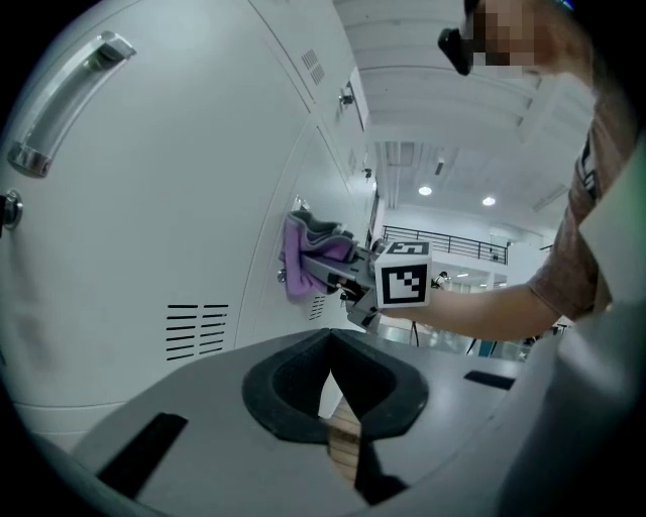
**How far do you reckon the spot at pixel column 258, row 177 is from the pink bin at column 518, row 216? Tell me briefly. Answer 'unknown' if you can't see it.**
unknown

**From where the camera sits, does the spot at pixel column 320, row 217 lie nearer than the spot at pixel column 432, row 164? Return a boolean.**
True

